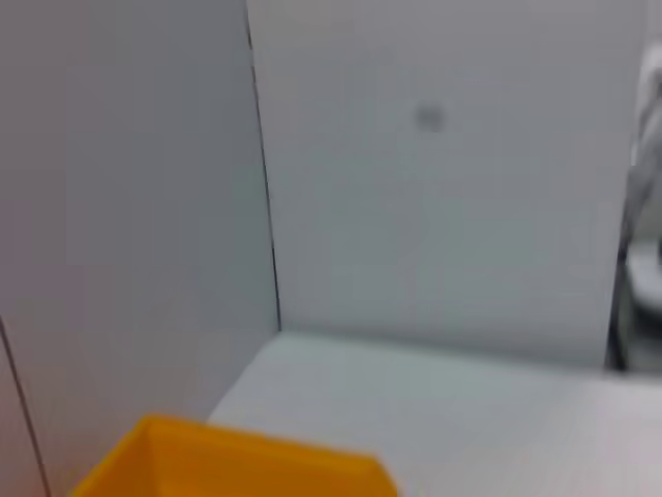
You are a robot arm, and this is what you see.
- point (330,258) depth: 783mm
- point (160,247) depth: 566mm
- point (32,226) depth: 424mm
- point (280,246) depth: 795mm
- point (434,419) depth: 615mm
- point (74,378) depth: 472mm
